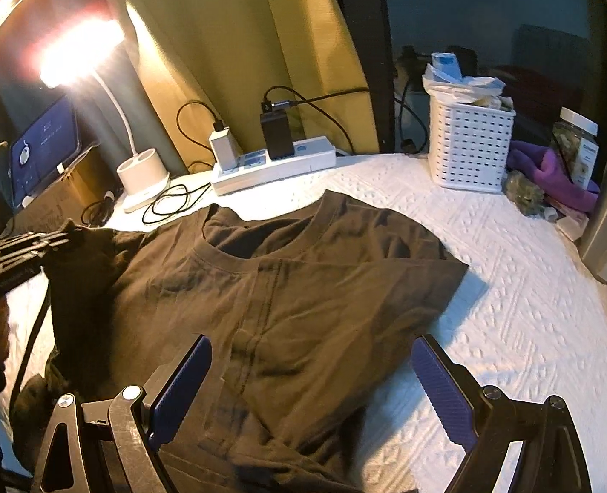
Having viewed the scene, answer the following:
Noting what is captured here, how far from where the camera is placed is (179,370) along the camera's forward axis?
7.7 centimetres

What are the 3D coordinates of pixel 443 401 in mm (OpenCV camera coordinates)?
(49, 53, 70)

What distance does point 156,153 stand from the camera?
42.1 centimetres

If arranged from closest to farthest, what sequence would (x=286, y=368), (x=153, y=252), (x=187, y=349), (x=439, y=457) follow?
1. (x=187, y=349)
2. (x=439, y=457)
3. (x=286, y=368)
4. (x=153, y=252)

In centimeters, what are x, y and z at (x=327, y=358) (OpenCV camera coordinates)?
(1.6, 7.8, 17.0)

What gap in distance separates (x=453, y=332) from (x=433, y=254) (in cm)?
7.0

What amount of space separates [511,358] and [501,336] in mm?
21

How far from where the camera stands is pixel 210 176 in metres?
0.430

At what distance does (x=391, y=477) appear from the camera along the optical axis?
0.110m

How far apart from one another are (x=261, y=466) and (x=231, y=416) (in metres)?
0.045

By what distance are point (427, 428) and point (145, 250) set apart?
1.190ft

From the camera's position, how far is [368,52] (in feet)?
0.830

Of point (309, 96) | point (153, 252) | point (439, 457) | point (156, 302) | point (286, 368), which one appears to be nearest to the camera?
point (439, 457)

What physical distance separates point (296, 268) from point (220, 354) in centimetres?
10.2

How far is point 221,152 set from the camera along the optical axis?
1.172 ft

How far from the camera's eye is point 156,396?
62mm

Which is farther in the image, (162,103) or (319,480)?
(162,103)

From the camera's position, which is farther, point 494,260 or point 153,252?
point 153,252

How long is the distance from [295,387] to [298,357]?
24 mm

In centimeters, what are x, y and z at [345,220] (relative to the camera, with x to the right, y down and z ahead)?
(4.3, -2.7, 27.0)

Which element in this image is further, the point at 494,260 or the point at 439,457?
the point at 494,260

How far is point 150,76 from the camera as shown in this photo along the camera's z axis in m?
0.295

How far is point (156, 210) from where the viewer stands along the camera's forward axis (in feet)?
1.282
